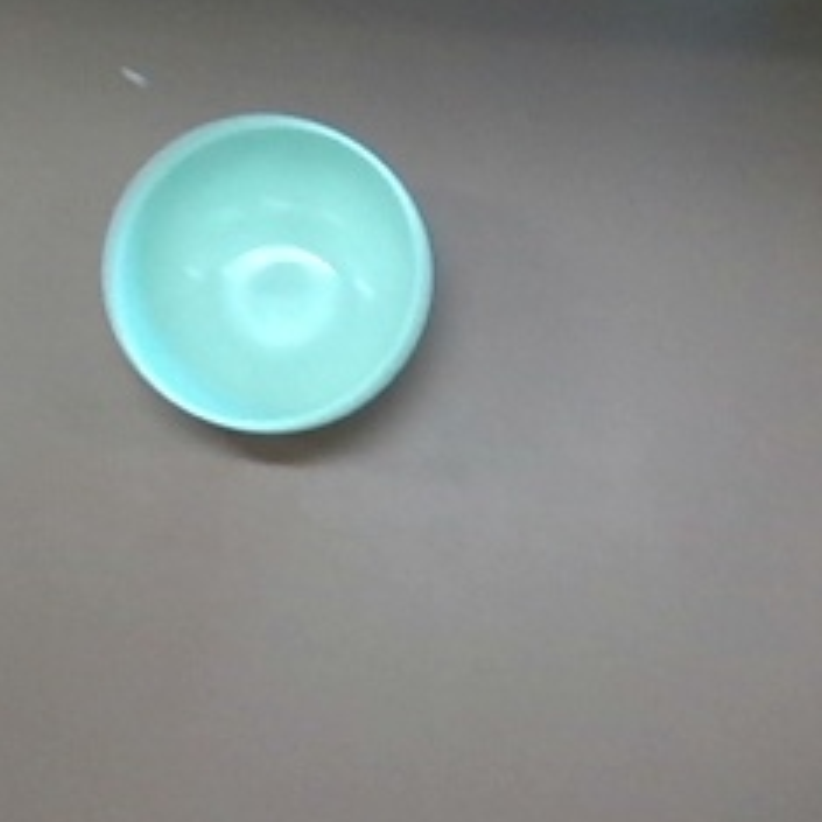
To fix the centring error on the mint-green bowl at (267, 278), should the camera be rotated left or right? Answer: left
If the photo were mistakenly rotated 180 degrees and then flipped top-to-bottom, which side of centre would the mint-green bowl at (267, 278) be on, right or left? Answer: right
